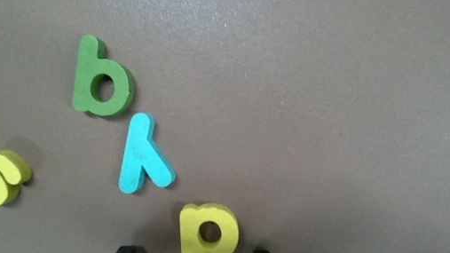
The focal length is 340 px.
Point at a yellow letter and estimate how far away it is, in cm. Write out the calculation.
Position in the image: (195, 249)
Edges: (180, 234), (237, 231)
Apparent size = sqrt((237 - 180)^2 + (234 - 231)^2) = 57 px
Actual size ≈ 2.5 cm
Distance = focal length * actual size / apparent size = 340 * 2.5 / 57 = 14.9 cm
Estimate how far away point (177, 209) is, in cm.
15.4
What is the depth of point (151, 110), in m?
0.152
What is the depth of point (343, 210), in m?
0.148
